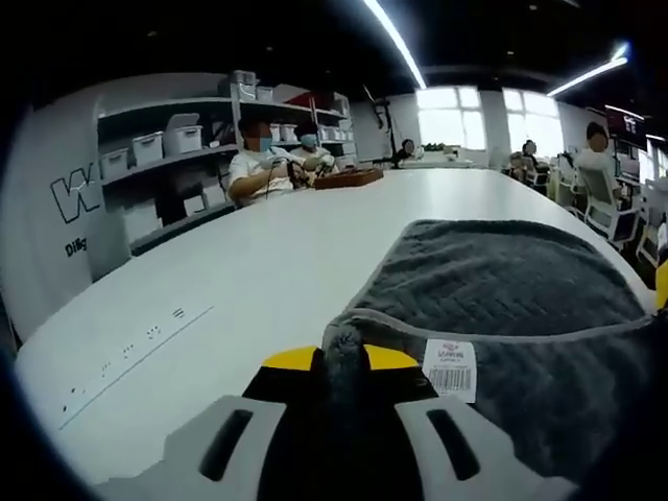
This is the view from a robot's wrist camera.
pixel 272,191 to pixel 343,124 dist (centimeters): 387.3
pixel 456,307–pixel 211,125 distance (centimeters): 301.6
nearer of pixel 272,191 and pixel 456,307: pixel 456,307
far object pixel 246,339 vs pixel 343,124: pixel 343,124
pixel 402,256 observed depth (centimeters): 24.8
